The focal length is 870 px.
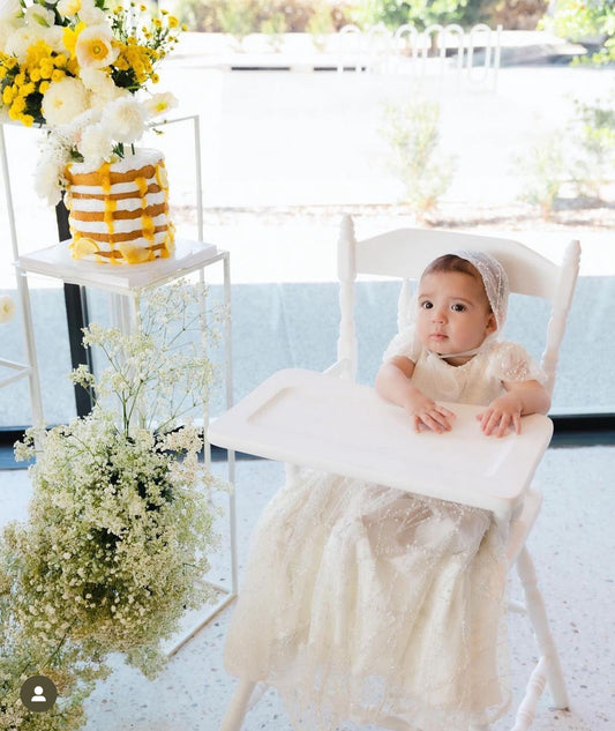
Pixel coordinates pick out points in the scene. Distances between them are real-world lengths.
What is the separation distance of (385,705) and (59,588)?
1.92 feet

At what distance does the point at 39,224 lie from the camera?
97.0 inches

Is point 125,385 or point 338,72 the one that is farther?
point 338,72

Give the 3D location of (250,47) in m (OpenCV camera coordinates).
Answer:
(-0.15, -0.83, 2.27)

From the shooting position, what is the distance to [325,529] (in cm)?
143

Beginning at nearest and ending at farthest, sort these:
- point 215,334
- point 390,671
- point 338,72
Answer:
point 390,671, point 215,334, point 338,72

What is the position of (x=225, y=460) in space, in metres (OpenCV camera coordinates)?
(-0.25, 0.29, 2.64)

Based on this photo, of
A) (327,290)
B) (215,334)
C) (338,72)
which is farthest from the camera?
(327,290)

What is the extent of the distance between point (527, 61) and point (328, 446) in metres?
1.56

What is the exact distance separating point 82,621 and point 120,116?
34.0 inches

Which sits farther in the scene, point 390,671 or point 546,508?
point 546,508

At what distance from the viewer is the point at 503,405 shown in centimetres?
138

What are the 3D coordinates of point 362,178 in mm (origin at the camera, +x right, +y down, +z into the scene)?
(160, -539, 2508)

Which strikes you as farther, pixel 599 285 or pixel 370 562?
pixel 599 285

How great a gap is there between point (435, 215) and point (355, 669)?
1561 mm

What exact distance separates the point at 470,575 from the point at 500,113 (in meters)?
1.52

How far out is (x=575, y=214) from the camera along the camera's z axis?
2615mm

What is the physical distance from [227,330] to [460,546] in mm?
741

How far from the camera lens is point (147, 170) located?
1590 mm

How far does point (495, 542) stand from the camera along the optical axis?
1.38 m

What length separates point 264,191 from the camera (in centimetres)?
252

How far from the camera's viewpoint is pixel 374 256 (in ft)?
5.59

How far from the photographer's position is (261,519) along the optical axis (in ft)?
4.84
